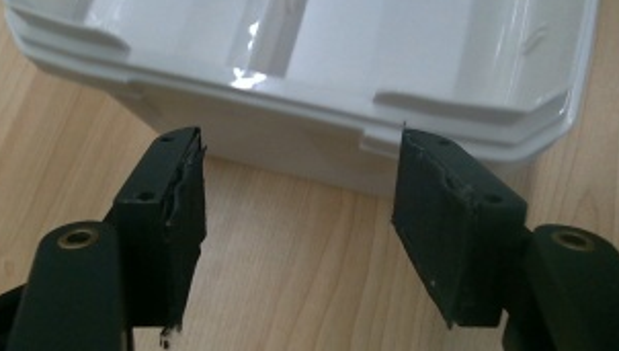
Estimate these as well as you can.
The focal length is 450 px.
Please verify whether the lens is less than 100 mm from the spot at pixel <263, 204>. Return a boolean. false
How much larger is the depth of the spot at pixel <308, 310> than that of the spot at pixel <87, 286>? 177 mm
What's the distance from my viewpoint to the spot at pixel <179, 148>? 96 mm
